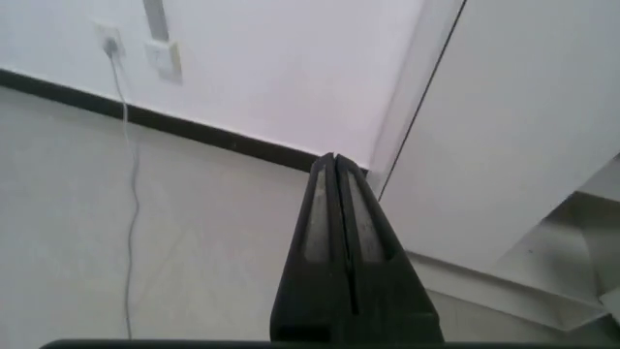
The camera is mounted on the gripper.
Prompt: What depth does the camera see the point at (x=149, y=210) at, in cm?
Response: The camera is 85.5 cm from the point at (x=149, y=210).

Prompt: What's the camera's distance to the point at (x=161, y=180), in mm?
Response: Its depth is about 919 mm.

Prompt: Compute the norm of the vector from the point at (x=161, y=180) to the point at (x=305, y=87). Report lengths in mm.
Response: Approximately 497 mm.

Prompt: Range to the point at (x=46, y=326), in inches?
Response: Depth: 25.7 in.

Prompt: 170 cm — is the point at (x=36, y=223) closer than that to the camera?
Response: yes

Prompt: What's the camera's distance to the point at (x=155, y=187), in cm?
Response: Somewhere near 90.2 cm.

